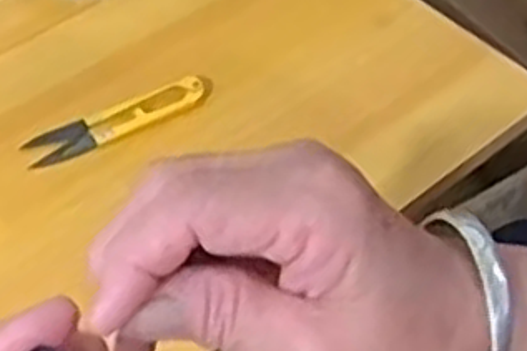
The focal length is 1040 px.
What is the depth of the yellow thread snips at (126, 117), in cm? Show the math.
Endpoints: (30, 160), (210, 84)
Real span ≈ 11.1 cm
Span in the image = √((210 - 30)² + (160 - 84)²) = 195 px
Distance = focal length · real span / span in the image = 1040 · 11.1 / 195 = 59.2 cm
